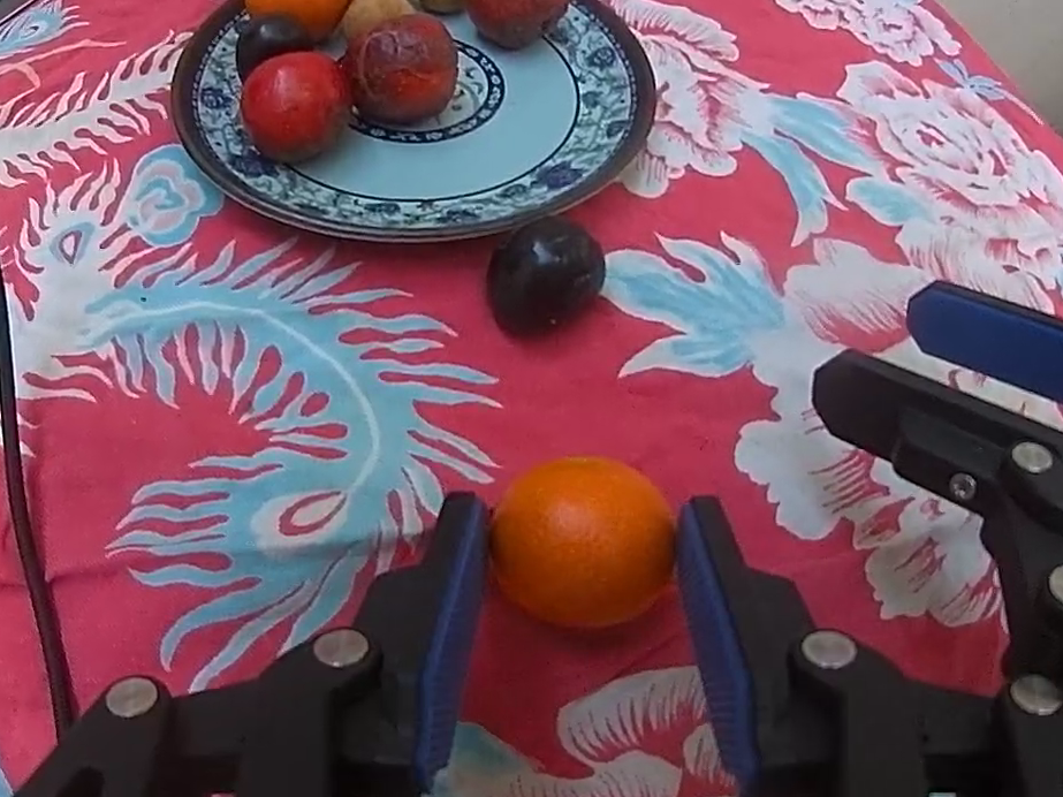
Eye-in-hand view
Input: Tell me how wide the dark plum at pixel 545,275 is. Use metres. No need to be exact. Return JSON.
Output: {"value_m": 0.03}
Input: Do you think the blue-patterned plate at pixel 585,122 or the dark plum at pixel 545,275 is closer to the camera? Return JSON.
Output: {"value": "dark plum"}
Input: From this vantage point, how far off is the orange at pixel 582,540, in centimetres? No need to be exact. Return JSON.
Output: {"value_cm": 12}
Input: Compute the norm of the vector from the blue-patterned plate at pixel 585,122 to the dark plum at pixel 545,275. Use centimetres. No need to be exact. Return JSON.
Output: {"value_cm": 8}
